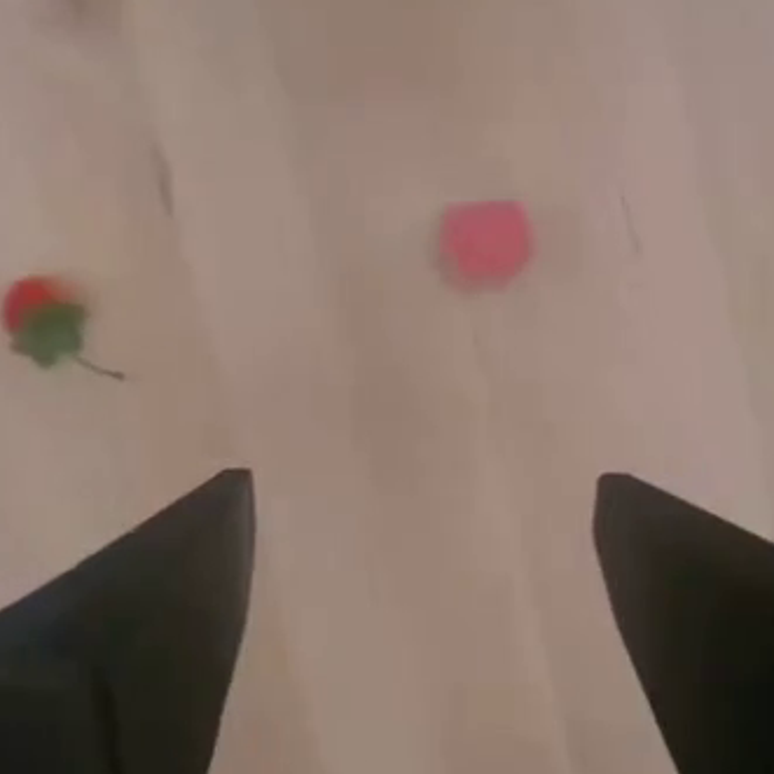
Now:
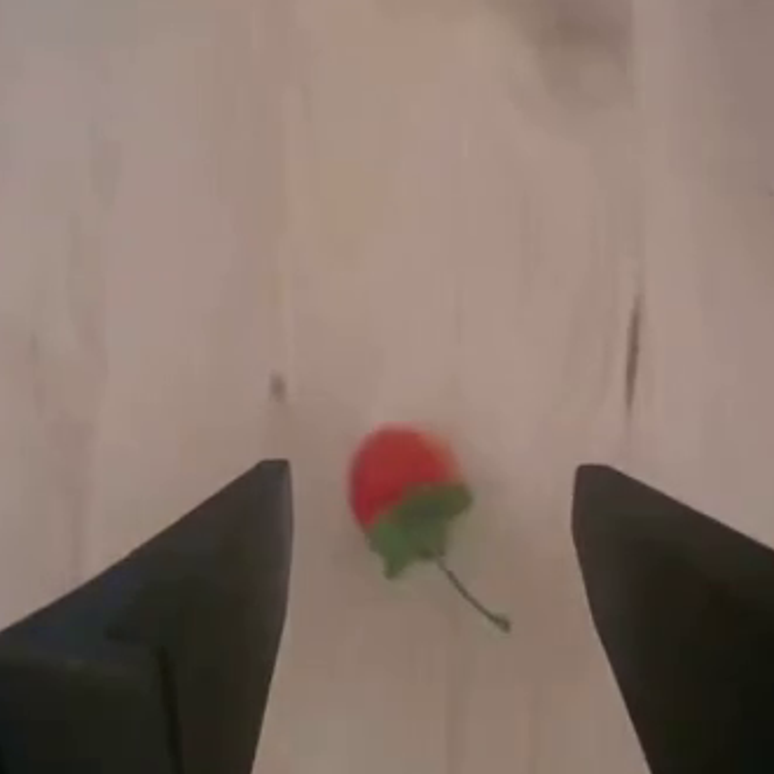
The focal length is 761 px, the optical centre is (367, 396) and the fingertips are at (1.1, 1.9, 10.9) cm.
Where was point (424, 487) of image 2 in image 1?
[47, 307]
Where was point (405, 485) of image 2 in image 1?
[27, 311]
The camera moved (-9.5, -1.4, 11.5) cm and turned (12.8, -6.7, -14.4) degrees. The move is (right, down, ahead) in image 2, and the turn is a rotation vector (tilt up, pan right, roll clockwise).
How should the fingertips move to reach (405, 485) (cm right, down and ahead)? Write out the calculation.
Same point in image 1: (27, 311)
Lens distortion: small
Without the rotation = (27, 311) rotated by (-12.8, 6.7, 14.4) degrees = (140, 413)
Parallax in x = 140 − 405 = -265 px
Pixels from centre = 140 − 367 = -227 px
Depth = (focal length × move right − pixels from centre × move ahead) ÷ parallax = (761 × (-9.5) − (-227) × 11.5) ÷ (-265) = (-7229.5 − (-2610.5)) ÷ (-265) = -4619 ÷ (-265) = 17.4 cm
Right of the camera = (x − centre x) × depth ÷ focal length = (405 − 367) × 17.4 ÷ 761 = 0.9 cm
Down from the camera = (y − centre y) × depth ÷ focal length = (485 − 396) × 17.4 ÷ 761 = 2.0 cm
From the fingertips = (right, down, depth) − fingertips = (0.9, 2.0, 17.4) − (1.1, 1.9, 10.9) = (-0.2, 0.1, 6.5) cm
Between the fingers? no
